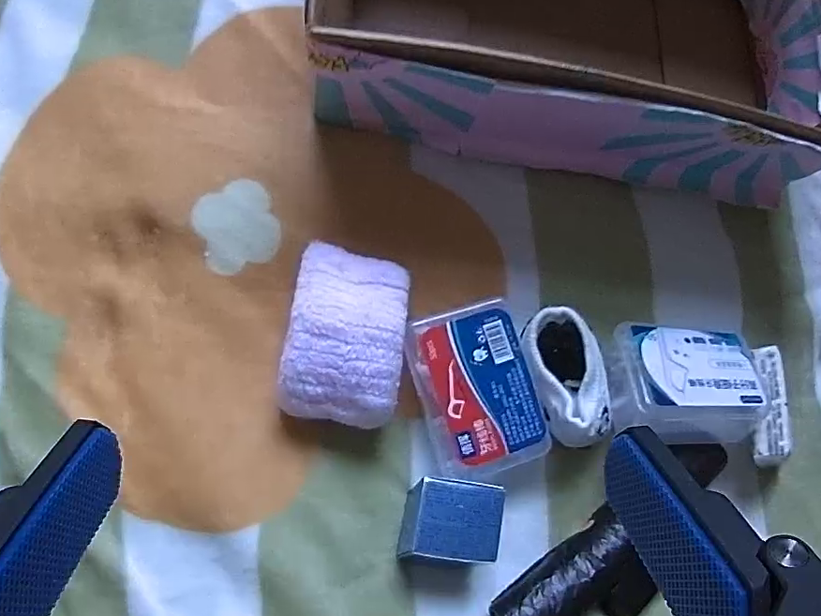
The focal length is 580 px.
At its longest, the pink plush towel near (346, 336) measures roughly 2.9 inches.
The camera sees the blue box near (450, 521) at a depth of 8.8 inches.
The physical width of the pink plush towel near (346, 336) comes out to 1.9 inches.
